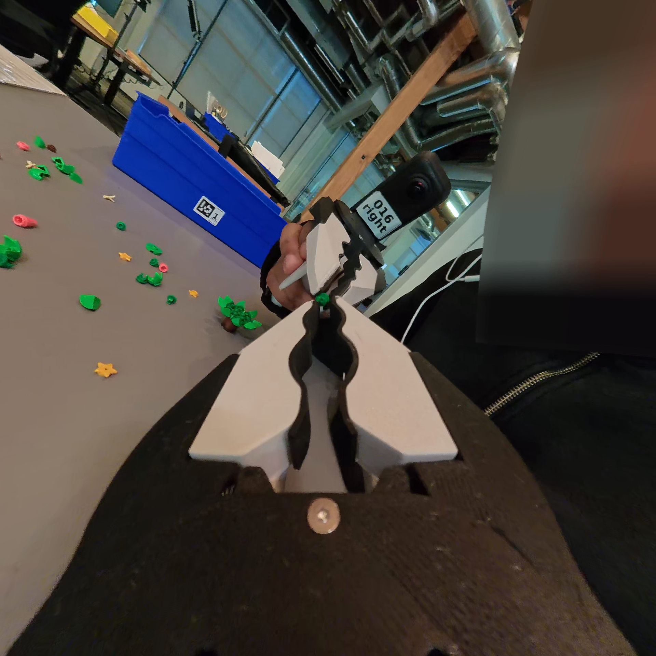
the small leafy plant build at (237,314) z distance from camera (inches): 11.1
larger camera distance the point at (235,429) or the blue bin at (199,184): blue bin at (199,184)
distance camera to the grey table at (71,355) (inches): 5.9
